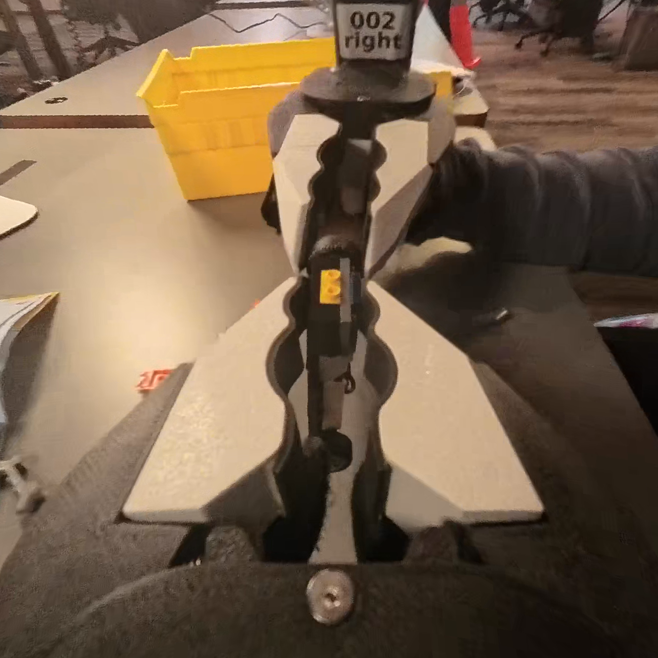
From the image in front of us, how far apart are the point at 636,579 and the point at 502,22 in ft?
20.442

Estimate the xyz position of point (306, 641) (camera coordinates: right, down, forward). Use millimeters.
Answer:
(-3, 36, 47)

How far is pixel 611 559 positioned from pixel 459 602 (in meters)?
0.026

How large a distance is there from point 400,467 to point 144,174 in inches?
19.76

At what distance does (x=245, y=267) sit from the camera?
33.1 cm

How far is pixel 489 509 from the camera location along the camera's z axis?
64mm

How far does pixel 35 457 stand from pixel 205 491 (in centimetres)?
20.3

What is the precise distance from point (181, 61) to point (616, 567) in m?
0.604

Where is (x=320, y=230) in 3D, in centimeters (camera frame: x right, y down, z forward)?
(-0.4, -4.3, 17.3)

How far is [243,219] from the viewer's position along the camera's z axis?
0.387 metres

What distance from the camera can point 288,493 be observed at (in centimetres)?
7.3

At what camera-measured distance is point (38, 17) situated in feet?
7.986

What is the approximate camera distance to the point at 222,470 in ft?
0.231

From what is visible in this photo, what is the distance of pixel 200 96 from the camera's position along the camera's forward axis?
34.3 cm

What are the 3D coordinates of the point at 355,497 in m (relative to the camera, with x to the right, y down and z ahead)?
(0.013, 0.080, 0.191)

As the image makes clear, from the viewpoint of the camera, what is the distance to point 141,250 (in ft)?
1.163

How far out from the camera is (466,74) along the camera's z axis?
2.108ft
